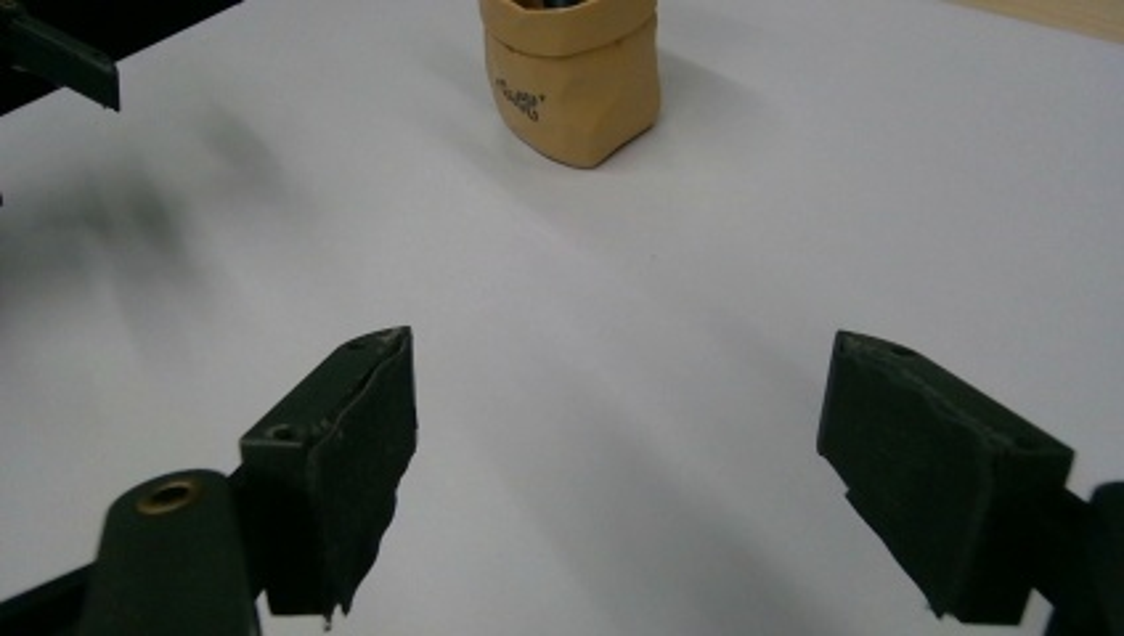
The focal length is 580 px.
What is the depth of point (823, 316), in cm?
20.4
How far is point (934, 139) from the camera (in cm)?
23.9
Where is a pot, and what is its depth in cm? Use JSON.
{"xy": [571, 80], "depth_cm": 23.4}
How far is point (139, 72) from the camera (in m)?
0.43
